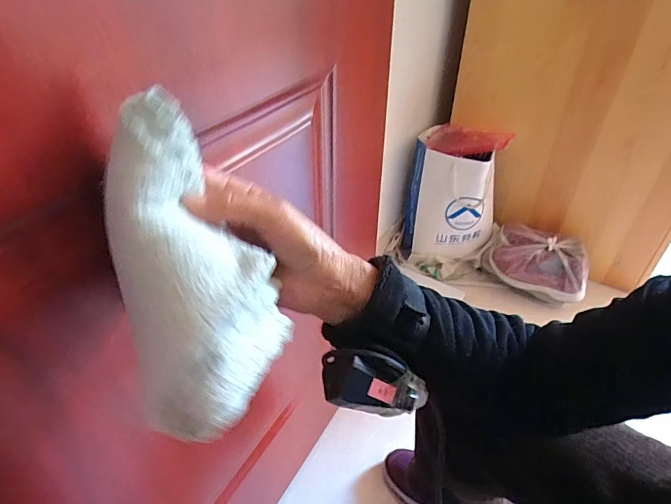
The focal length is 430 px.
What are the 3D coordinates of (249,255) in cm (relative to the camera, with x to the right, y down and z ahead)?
(-4.9, 0.2, 25.4)

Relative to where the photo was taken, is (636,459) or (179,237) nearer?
(179,237)

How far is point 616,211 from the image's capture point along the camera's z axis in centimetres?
110.7

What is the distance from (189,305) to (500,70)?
1.204m

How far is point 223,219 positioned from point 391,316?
0.130 m

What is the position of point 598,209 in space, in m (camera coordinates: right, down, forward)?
(0.700, -0.112, 1.120)

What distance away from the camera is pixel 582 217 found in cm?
113.9

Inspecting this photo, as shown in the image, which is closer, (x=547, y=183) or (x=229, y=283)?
(x=229, y=283)

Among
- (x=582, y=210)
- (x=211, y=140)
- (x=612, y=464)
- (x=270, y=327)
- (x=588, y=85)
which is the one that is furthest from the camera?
(x=582, y=210)

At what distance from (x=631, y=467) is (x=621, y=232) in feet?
3.031

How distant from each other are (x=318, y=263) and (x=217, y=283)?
70mm

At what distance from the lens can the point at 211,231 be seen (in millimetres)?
256

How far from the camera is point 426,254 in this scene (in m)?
1.237

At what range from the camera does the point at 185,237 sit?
0.782 feet

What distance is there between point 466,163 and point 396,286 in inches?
32.87

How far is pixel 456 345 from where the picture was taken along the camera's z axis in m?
0.324

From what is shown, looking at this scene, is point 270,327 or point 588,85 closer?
point 270,327

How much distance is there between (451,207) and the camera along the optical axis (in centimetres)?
111.2

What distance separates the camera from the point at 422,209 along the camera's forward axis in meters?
1.171

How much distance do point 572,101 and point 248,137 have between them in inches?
37.96

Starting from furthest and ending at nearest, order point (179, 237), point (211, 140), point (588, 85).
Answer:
point (588, 85)
point (211, 140)
point (179, 237)

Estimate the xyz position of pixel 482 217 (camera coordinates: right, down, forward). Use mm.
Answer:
(396, -92, 1151)

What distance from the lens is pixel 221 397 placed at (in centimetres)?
23.5
